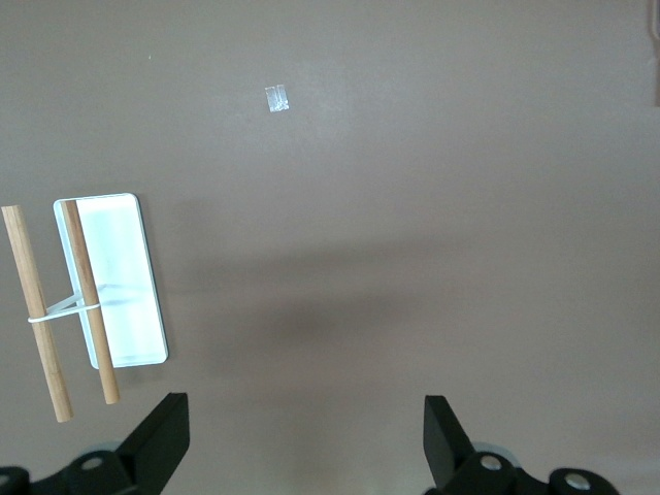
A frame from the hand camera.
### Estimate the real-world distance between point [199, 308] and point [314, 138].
Close to 283 millimetres.

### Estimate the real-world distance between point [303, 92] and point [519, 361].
Close to 492 millimetres.

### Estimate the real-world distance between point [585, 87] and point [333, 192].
Close to 355 millimetres.

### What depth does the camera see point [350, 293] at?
Depth: 564 millimetres.

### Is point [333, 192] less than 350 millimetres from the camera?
no

